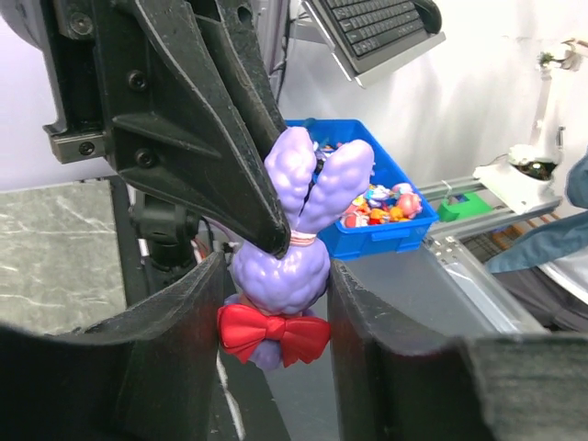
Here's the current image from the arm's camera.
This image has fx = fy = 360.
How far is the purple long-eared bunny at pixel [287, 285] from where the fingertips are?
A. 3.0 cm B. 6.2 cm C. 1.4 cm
A
